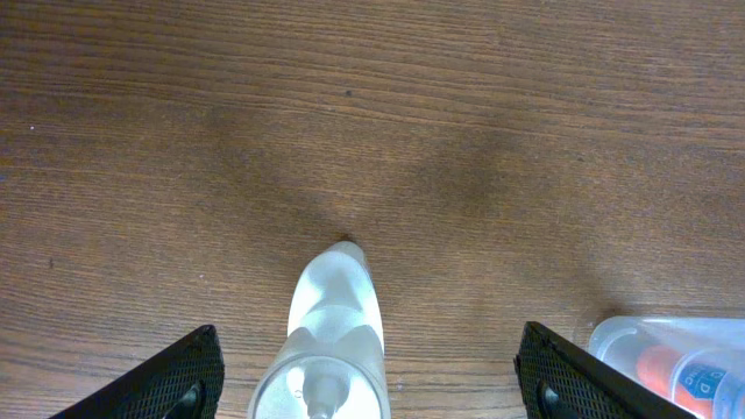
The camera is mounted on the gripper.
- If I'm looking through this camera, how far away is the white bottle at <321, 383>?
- 3.1 inches.
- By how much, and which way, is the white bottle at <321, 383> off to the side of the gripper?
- Left 0.4 inches.
